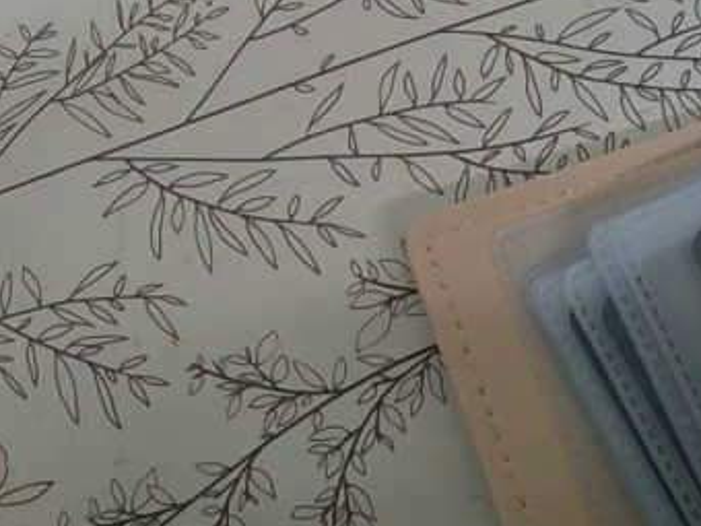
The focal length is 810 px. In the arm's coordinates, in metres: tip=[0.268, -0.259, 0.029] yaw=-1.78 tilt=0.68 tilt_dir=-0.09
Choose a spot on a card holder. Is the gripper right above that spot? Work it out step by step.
Card holder: at (483, 347)
Going straight down, the gripper lands at: (351, 464)
Gap right in the image ~ 0.019 m
Gap up in the image ~ 0.016 m
Image right, in the arm's axes = (cos(yaw), sin(yaw)) = (cos(-1.78), sin(-1.78)) = (-0.208, -0.978)
Image up, in the arm's axes = (-sin(yaw), cos(yaw)) = (0.978, -0.208)
Move = gap right * image right + gap up * image up = 0.019 * (-0.208, -0.978) + 0.016 * (0.978, -0.208) = (0.012, -0.022) m
Target = tip + move = (0.268, -0.259) + (0.012, -0.022) = (0.280, -0.281) m
Length of the move = sqrt(0.012**2 + (-0.022)**2) = 0.025 m
Lined up (within 0.02 m)? 0.025 >= 0.02, so no
